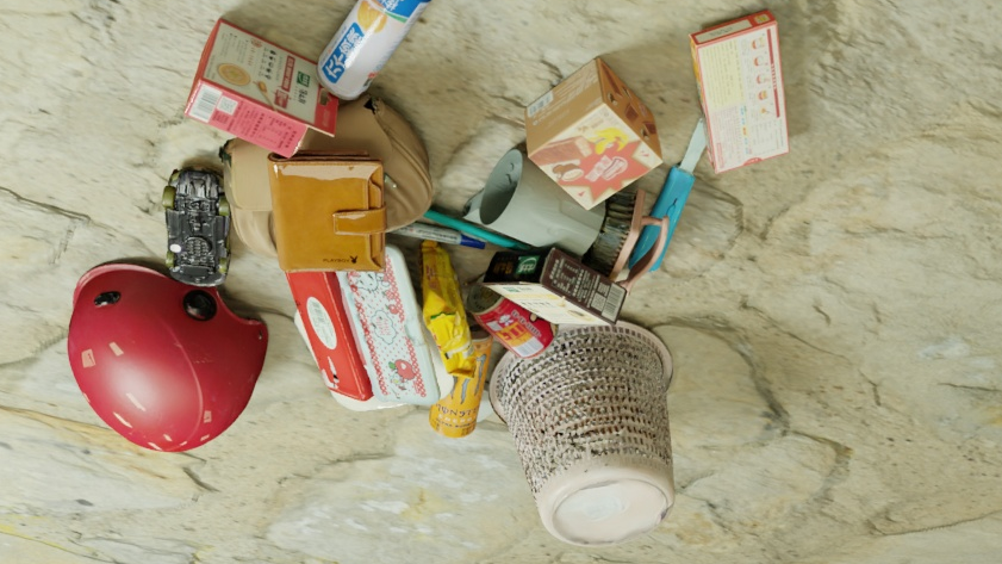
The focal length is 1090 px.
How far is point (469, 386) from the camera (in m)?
1.253
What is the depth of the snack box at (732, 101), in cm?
104.5
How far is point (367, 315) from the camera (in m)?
1.149
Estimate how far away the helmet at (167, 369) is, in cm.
123.9
